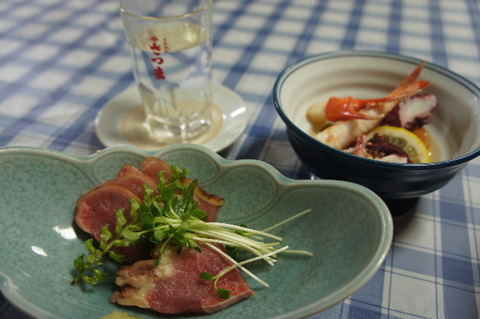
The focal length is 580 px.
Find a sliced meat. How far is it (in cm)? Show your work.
Position in the image: (121, 196)
Edge pixels: (75, 214), (217, 196)
Span in the image = sqrt((217 - 75)**2 + (214 - 196)**2) = 143 px
Actual span ~ 7.5 cm
Distance = focal length * actual span / span in the image = 580 * 7.5 / 143 = 30.4 cm
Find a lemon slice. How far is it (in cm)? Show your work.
Position in the image: (404, 142)
Edge pixels: (375, 127), (429, 156)
Span in the image = sqrt((429 - 375)**2 + (156 - 127)**2) = 61 px
Actual span ~ 3.6 cm
Distance = focal length * actual span / span in the image = 580 * 3.6 / 61 = 34.2 cm
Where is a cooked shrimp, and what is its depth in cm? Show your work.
Position in the image: (364, 111)
Edge pixels: (316, 138), (427, 81)
Span in the image = sqrt((427 - 316)**2 + (138 - 81)**2) = 125 px
Actual span ~ 7.8 cm
Distance = focal length * actual span / span in the image = 580 * 7.8 / 125 = 36.2 cm
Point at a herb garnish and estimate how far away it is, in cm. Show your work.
Position in the image: (179, 233)
Edge pixels: (87, 239), (310, 253)
Span in the image = sqrt((310 - 87)**2 + (253 - 239)**2) = 223 px
Actual span ~ 11.1 cm
Distance = focal length * actual span / span in the image = 580 * 11.1 / 223 = 28.9 cm
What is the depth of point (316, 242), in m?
0.290
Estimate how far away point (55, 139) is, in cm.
39.8
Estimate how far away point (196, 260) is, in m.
0.284
